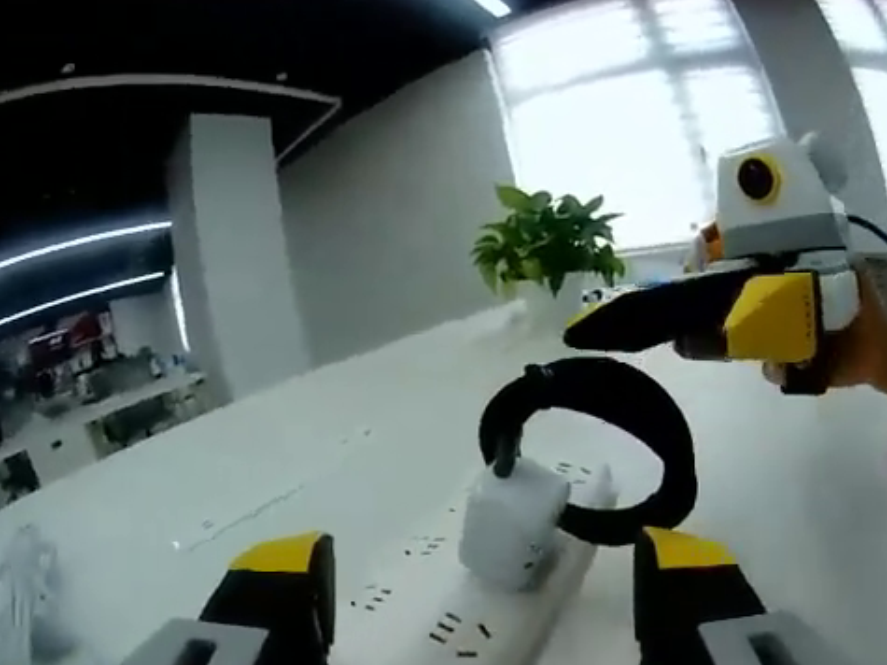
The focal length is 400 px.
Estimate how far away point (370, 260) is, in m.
3.152
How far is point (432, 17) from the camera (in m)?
1.901
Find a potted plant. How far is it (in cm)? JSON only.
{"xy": [548, 240], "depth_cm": 85.6}
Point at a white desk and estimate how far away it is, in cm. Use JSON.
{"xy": [327, 424], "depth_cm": 53.7}
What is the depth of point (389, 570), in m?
0.180
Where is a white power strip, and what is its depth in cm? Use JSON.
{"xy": [456, 641], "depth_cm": 12.7}
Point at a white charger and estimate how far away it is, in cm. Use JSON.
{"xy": [512, 529], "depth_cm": 14.3}
